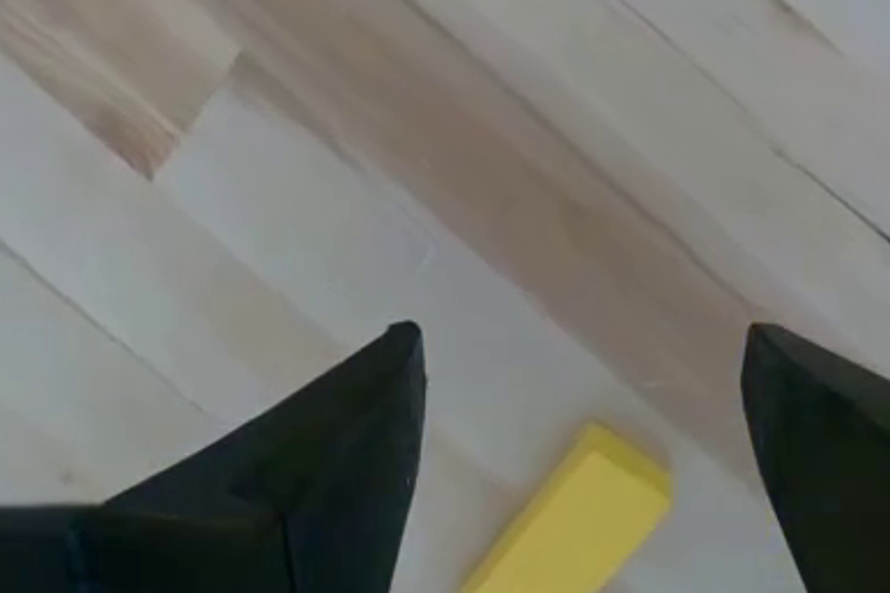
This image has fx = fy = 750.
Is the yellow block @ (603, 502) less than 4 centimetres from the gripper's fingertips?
No.

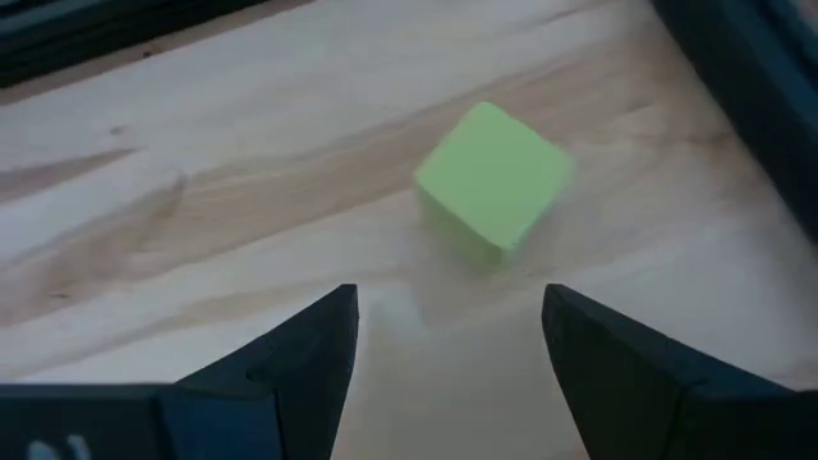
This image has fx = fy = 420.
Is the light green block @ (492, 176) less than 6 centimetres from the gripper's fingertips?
Yes.

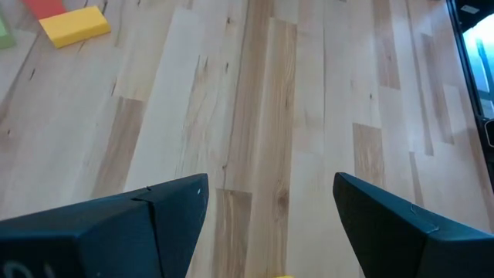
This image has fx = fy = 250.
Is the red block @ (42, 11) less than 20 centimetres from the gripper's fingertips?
No.

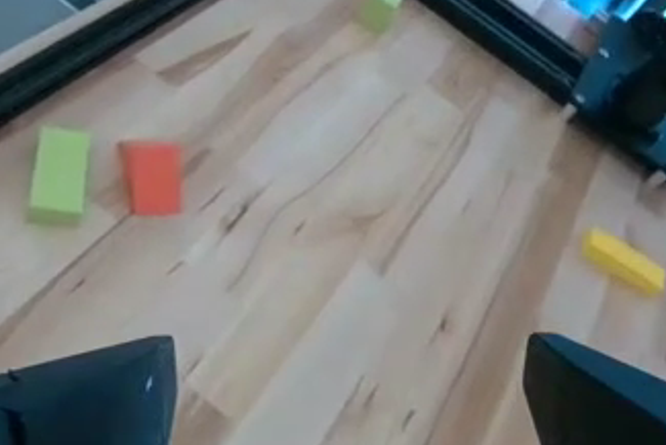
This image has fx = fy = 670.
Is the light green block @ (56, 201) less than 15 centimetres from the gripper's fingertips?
No.

